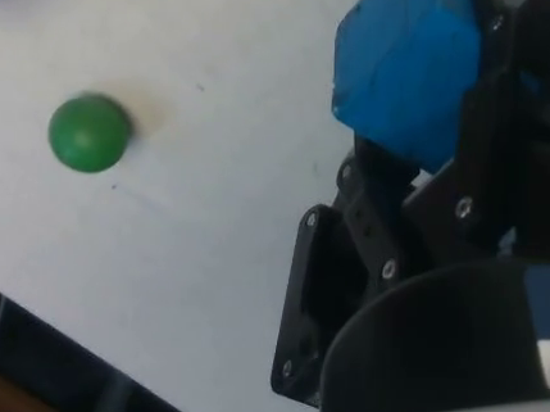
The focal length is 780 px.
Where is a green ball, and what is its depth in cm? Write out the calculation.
Pixel: (90, 128)
Endpoints: (71, 167), (106, 98)
Size in pixels = √((106 - 71)² + (167 - 98)²) = 77 px
True size ≈ 4.3 cm
Distance from the camera = focal length · true size / size in pixels = 780 · 4.3 / 77 = 43.6 cm
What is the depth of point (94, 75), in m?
0.45
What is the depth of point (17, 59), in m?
0.45
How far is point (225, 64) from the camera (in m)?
0.43
